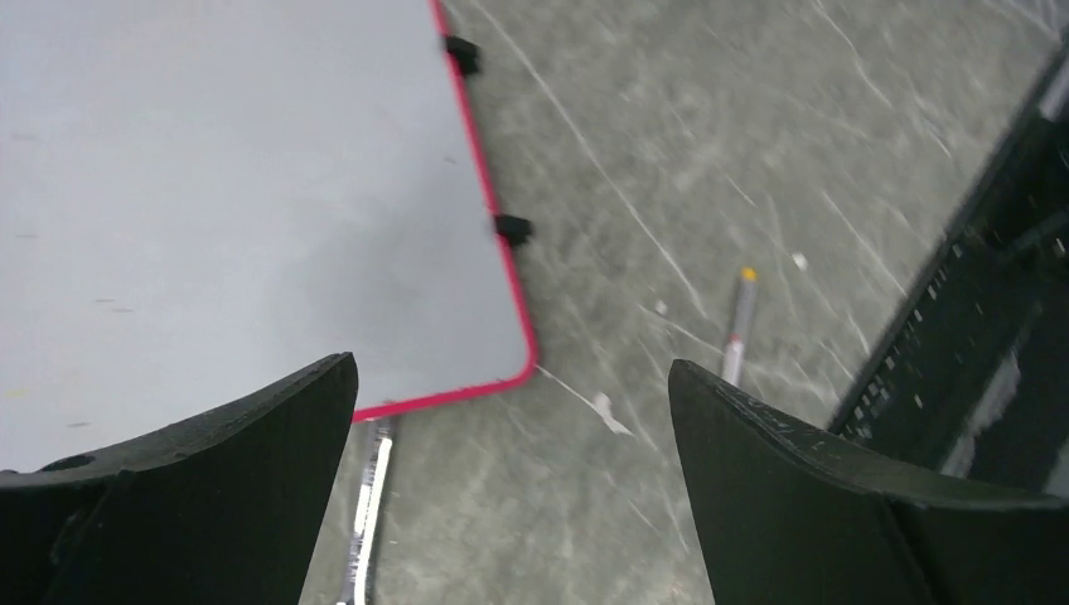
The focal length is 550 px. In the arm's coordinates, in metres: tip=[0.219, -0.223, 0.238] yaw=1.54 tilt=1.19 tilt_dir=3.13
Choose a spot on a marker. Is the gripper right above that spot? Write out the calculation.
Marker: pixel (748, 284)
Spot straight below the gripper: (537, 431)
Error right in the image ~ 0.148 m
Error up in the image ~ 0.101 m
Image right, in the arm's axes = (cos(yaw), sin(yaw)) = (cos(1.54), sin(1.54)) = (0.031, 1.000)
Image up, in the arm's axes = (-sin(yaw), cos(yaw)) = (-1.000, 0.031)
Move = error right * image right + error up * image up = 0.148 * (0.031, 1.000) + 0.101 * (-1.000, 0.031) = (-0.096, 0.151) m
New position = tip + move = (0.219, -0.223) + (-0.096, 0.151) = (0.123, -0.072) m
Length of the move = sqrt((-0.096)**2 + 0.151**2) = 0.179 m
Lined up (within 0.02 m)? 0.179 >= 0.02, so no
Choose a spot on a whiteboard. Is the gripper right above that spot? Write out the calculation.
Whiteboard: pixel (246, 202)
Spot straight below the gripper: (537, 431)
Error right in the image ~ -0.154 m
Error up in the image ~ 0.110 m
Image right, in the arm's axes = (cos(yaw), sin(yaw)) = (cos(1.54), sin(1.54)) = (0.031, 1.000)
Image up, in the arm's axes = (-sin(yaw), cos(yaw)) = (-1.000, 0.031)
Move = error right * image right + error up * image up = -0.154 * (0.031, 1.000) + 0.110 * (-1.000, 0.031) = (-0.115, -0.151) m
New position = tip + move = (0.219, -0.223) + (-0.115, -0.151) = (0.104, -0.374) m
Length of the move = sqrt((-0.115)**2 + (-0.151)**2) = 0.190 m
Lined up (within 0.02 m)? 0.190 >= 0.02, so no
